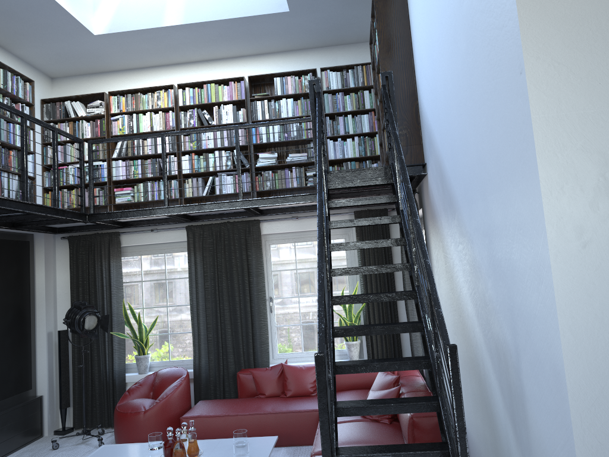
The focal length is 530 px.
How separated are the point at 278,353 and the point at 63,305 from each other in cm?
281

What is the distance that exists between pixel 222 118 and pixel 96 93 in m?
1.67

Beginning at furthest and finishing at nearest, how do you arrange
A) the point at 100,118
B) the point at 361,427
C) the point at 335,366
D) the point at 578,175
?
1. the point at 100,118
2. the point at 361,427
3. the point at 335,366
4. the point at 578,175

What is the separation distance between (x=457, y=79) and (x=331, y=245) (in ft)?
4.60

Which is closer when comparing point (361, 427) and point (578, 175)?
point (578, 175)

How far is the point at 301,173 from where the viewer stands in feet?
20.8

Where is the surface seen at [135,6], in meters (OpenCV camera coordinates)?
(-1.91, -2.26, 5.94)

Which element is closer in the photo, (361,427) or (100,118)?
(361,427)

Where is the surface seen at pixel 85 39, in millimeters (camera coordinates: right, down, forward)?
(-2504, -1921, 6037)

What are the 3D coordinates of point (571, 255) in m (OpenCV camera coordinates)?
(0.90, 0.16, 1.78)

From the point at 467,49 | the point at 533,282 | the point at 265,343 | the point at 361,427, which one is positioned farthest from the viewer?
the point at 265,343

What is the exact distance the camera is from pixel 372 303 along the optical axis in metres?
6.24

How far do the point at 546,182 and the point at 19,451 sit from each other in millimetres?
6202

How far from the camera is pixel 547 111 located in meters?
1.84

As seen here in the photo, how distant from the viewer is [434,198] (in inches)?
162

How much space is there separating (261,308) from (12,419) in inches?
116

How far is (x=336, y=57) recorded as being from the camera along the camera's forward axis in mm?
6726

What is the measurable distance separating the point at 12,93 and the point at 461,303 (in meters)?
5.12

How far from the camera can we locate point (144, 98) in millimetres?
6643

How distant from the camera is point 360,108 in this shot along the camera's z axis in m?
6.36

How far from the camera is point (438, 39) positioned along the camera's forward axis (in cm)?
339

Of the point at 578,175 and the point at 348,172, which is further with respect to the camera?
the point at 348,172

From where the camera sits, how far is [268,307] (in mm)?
6587
